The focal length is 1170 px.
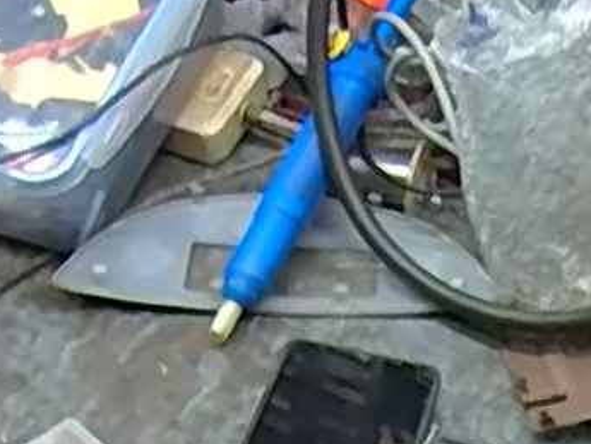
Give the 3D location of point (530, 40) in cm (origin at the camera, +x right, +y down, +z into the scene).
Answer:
(9.6, -7.5, 47.6)

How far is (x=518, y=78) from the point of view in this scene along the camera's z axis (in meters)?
0.479

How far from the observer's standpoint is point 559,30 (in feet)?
1.563

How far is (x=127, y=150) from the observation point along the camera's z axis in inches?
25.22

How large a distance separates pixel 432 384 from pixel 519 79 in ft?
0.530

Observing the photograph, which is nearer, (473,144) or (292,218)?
(473,144)

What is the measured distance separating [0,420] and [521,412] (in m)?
0.246

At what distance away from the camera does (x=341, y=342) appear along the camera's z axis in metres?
0.600

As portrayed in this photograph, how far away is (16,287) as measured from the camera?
2.079 feet

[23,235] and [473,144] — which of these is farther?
[23,235]

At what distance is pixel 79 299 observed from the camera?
62.2 cm

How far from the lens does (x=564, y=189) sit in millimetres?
540

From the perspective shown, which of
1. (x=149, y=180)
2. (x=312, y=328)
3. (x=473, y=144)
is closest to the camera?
(x=473, y=144)

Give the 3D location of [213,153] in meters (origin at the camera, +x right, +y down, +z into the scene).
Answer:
(-0.048, -0.041, 0.702)

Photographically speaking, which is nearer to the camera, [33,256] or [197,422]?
[197,422]

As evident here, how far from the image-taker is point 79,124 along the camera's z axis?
60.3 centimetres

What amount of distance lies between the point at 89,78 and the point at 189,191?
0.085 m

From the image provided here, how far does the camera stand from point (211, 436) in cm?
55.0

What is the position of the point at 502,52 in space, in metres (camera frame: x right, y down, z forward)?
(0.084, -0.069, 0.474)

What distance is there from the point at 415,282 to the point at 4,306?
0.703ft

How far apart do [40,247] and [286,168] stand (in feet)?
0.457

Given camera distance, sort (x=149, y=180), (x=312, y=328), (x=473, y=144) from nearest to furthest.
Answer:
(x=473, y=144), (x=312, y=328), (x=149, y=180)

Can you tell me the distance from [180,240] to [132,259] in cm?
3.1
